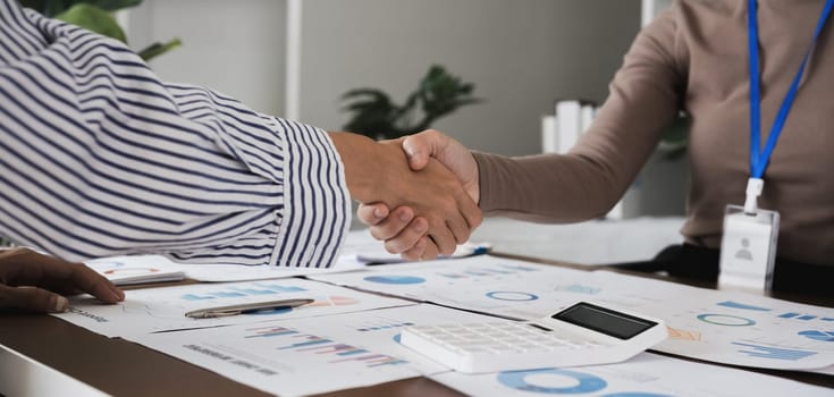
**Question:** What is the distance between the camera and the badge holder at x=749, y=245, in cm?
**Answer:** 130.1 cm, roughly.

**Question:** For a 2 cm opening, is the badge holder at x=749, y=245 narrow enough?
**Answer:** Nope.

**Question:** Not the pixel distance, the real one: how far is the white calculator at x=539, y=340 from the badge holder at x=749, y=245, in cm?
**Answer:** Around 46.5 cm, point to point.

